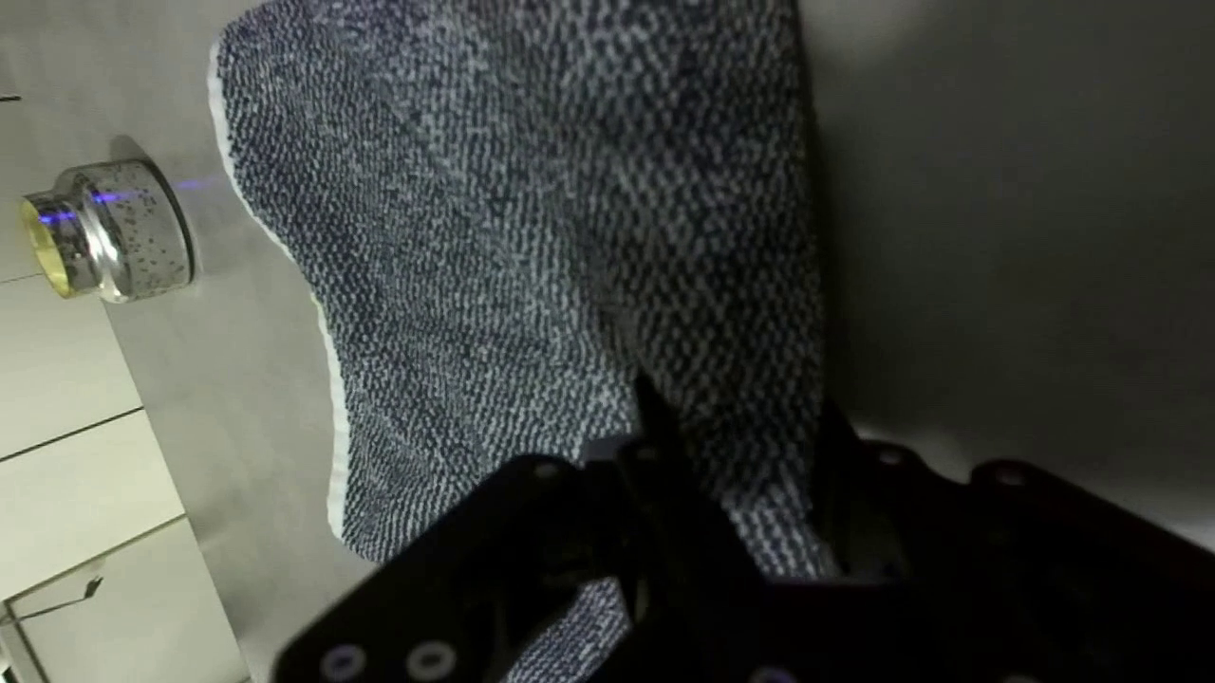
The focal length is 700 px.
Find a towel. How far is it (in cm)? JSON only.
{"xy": [455, 247], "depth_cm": 20.9}
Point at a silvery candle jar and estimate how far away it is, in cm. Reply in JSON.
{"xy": [142, 228], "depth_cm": 39.4}
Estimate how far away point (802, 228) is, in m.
0.144
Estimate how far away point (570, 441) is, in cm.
19.9
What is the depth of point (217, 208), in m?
0.369
